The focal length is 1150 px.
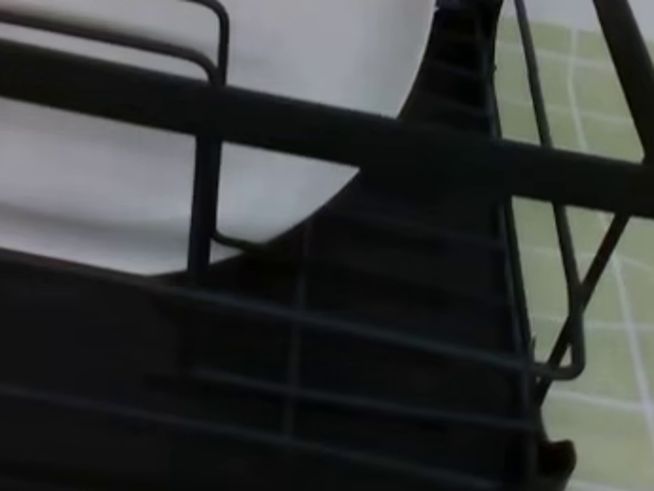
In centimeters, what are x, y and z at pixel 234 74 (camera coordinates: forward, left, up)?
(36.0, 2.9, 5.2)

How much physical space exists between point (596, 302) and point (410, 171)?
208mm

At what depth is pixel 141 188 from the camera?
368mm

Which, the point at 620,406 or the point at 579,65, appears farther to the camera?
the point at 579,65

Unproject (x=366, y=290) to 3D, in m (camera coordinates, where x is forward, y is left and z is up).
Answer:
(0.361, -0.013, -0.014)

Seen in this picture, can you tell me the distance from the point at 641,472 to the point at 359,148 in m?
0.178

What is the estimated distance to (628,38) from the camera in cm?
28.5

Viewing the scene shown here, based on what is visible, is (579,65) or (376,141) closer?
(376,141)

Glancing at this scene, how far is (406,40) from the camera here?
335 mm

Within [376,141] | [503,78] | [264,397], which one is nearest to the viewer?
[376,141]

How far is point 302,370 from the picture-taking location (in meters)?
0.326

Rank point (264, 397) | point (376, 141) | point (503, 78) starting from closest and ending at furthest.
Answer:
point (376, 141), point (264, 397), point (503, 78)

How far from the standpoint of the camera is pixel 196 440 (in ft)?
0.944

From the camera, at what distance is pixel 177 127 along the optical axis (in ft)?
0.726

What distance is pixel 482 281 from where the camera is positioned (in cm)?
37.5

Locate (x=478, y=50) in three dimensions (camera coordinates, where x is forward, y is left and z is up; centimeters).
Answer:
(49.6, -6.4, 8.3)

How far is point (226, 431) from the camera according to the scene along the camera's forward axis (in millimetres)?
278

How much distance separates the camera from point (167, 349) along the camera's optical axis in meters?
0.327

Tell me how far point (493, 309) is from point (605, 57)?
0.829 feet

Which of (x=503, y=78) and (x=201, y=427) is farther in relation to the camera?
(x=503, y=78)

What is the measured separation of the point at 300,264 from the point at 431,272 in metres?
0.044

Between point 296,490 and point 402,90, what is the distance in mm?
123

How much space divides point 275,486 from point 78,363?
0.230 ft
